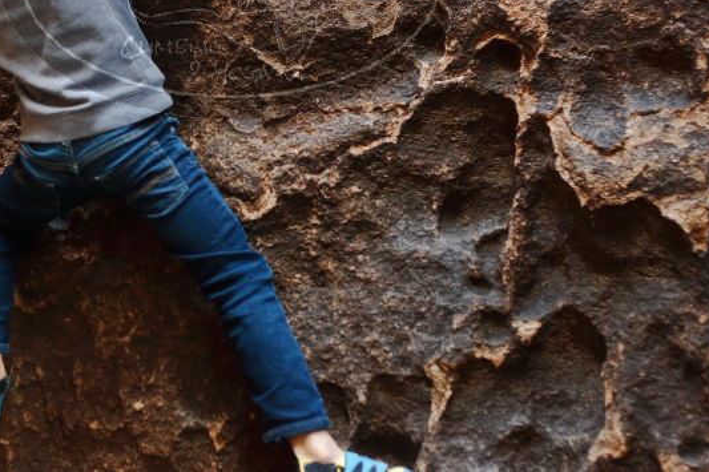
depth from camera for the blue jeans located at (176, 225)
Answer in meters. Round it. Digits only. 2.66
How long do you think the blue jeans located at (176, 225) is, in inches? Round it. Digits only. 27
